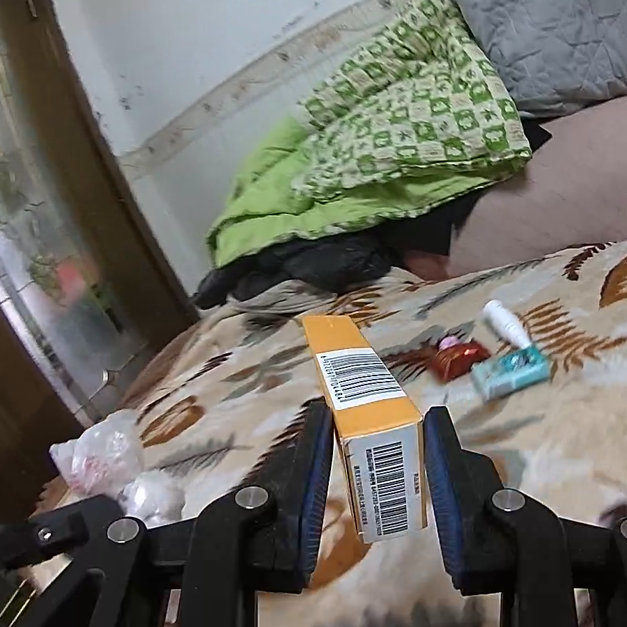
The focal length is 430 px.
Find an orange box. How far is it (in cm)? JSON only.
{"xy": [380, 435], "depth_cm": 11.3}
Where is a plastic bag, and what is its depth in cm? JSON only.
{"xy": [101, 461], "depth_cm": 15.1}
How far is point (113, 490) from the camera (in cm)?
14.7
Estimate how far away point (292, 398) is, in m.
0.577
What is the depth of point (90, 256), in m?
1.096
